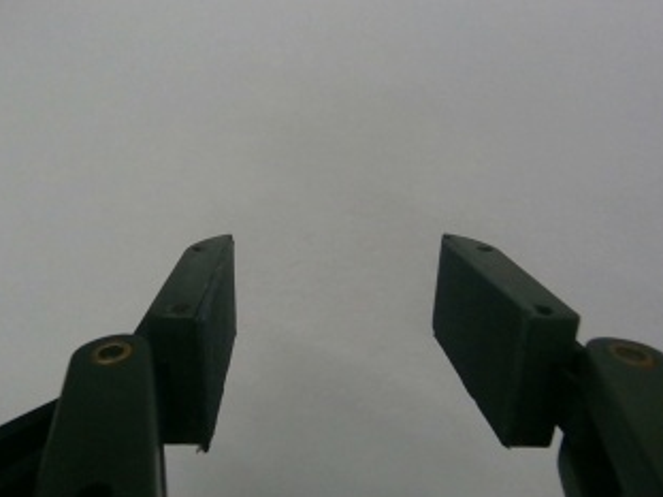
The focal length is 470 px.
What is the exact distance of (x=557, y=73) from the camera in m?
0.22

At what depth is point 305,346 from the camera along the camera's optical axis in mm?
176

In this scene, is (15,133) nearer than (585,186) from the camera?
No

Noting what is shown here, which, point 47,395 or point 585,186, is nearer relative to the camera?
point 47,395

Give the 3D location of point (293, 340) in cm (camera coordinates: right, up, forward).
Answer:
(-1.5, -3.5, 17.8)

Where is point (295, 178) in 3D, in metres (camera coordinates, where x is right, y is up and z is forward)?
(-0.016, 0.031, 0.205)

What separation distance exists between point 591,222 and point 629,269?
2.2 cm

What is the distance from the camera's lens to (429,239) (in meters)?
0.19

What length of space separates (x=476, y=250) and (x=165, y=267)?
13.8 centimetres

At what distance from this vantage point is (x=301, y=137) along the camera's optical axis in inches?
8.39

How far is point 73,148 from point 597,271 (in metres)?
0.24

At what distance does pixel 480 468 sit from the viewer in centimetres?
15.8

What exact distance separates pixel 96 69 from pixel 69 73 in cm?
1.6

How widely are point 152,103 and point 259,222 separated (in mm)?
91

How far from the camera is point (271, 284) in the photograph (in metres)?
0.19

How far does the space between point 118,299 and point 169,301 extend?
0.13 meters

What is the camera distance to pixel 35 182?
0.21 meters

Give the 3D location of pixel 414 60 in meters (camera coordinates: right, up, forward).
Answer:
(0.039, 0.090, 0.227)

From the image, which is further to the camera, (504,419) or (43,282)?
(43,282)

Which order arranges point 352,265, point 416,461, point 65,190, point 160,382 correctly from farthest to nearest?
point 65,190 → point 352,265 → point 416,461 → point 160,382

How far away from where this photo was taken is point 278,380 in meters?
0.17

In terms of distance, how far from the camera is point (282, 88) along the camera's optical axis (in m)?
0.23

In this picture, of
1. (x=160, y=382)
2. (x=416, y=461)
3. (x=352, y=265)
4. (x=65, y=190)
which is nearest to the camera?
(x=160, y=382)
